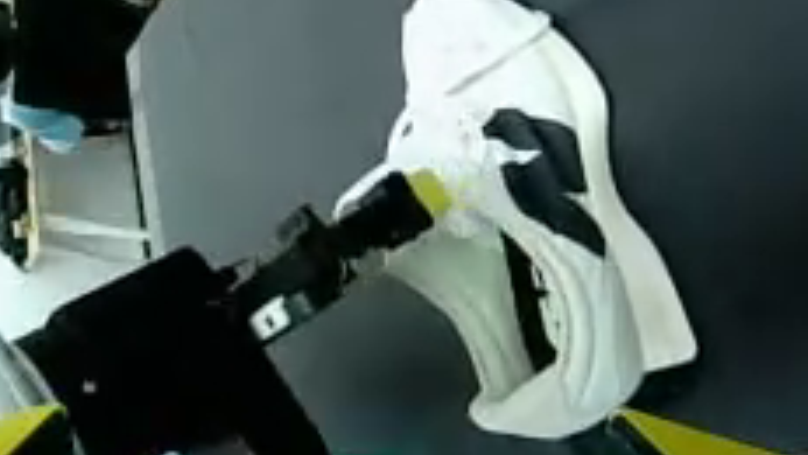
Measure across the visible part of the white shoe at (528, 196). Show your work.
True size ≈ 13.7 cm
Opposite edges: (397, 275), (607, 150)
Size in the image = √((607 − 397)² + (275 − 150)²) = 244 px
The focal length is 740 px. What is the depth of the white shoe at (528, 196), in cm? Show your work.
Distance = focal length × true size / size in the image = 740 × 13.7 / 244 = 41.5 cm
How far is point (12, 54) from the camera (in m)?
2.161
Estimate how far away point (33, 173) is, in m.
2.635
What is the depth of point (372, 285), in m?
0.627
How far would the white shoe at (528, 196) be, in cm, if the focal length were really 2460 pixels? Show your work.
Distance = focal length × true size / size in the image = 2460 × 13.7 / 244 = 138.1 cm
